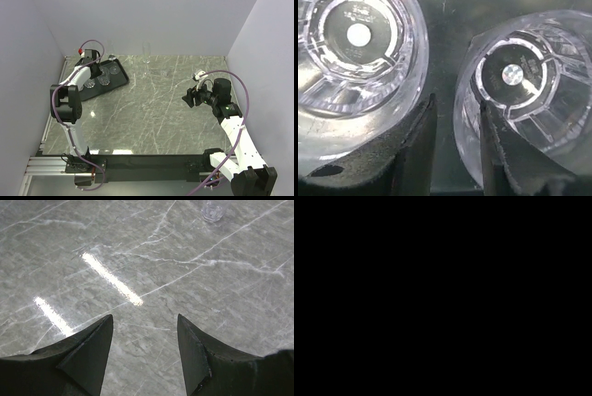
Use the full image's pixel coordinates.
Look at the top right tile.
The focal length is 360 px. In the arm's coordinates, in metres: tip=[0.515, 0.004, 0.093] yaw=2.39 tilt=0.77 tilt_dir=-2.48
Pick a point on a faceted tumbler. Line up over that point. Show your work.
Faceted tumbler: pixel (556, 89)
Where the gripper would land: (445, 77)
Offset right in the image: about 0.070 m
Offset up in the image: about -0.007 m
Image right, in the arm's axes = (cos(yaw), sin(yaw)) = (cos(2.39), sin(2.39)) = (-0.731, 0.683)
Image up, in the arm's axes = (-sin(yaw), cos(yaw)) = (-0.683, -0.731)
Move = offset right * image right + offset up * image up = 0.070 * (-0.731, 0.683) + (-0.007) * (-0.683, -0.731) = (-0.046, 0.053) m
New position = tip + move = (0.515, 0.004) + (-0.046, 0.053) = (0.469, 0.057) m
Length of the move = sqrt((-0.046)^2 + 0.053^2) = 0.070 m
Lined up to begin with (within 0.02 m)? 0.070 >= 0.02, so no
